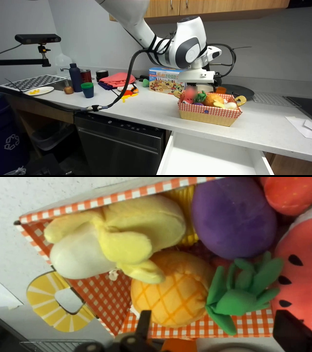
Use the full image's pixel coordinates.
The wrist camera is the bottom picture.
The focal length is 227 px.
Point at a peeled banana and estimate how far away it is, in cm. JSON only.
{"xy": [142, 223], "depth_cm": 18.8}
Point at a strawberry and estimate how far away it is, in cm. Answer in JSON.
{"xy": [297, 191], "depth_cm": 16.8}
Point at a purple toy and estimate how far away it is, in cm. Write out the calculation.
Location: (231, 217)
Edge pixels: (194, 227), (273, 209)
Size in pixels = √((273 − 194)² + (227 − 209)²) = 81 px
Real size ≈ 6.8 cm
Depth = focal length × real size ÷ size in pixels = 227 × 6.8 ÷ 81 = 19.1 cm
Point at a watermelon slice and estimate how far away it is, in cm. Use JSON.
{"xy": [309, 266], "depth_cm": 18.2}
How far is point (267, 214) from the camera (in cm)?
18.8
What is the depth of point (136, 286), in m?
0.230
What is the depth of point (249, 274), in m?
0.187
